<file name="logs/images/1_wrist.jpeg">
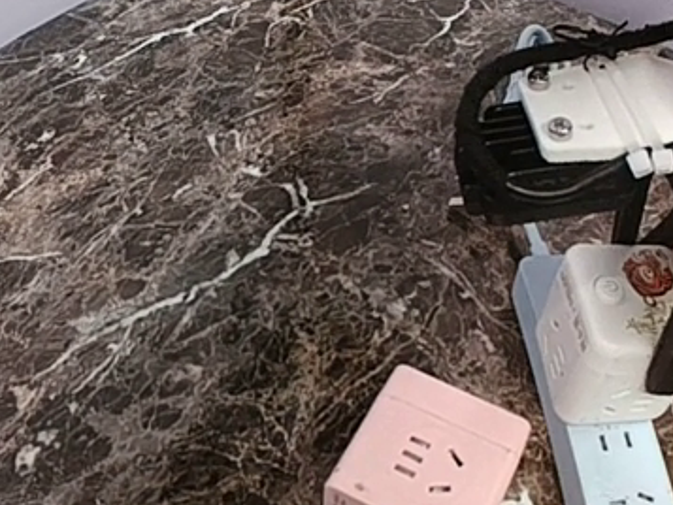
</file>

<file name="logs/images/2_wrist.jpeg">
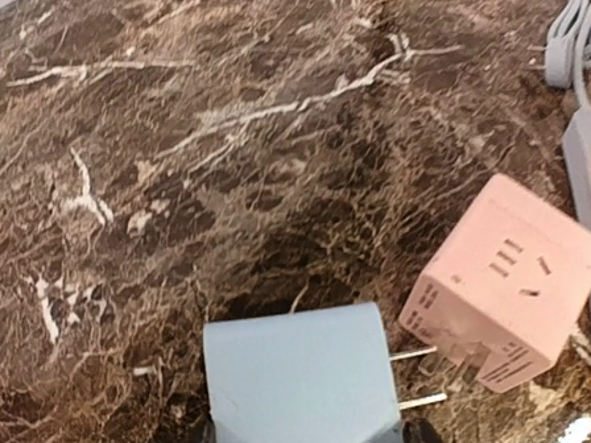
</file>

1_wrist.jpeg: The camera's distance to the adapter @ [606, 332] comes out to 0.23 metres.
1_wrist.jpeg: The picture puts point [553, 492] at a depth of 0.27 metres.
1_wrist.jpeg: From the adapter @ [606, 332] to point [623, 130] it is 0.09 metres.
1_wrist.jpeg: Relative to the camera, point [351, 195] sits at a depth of 0.40 metres.
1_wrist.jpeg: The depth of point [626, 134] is 0.17 metres.
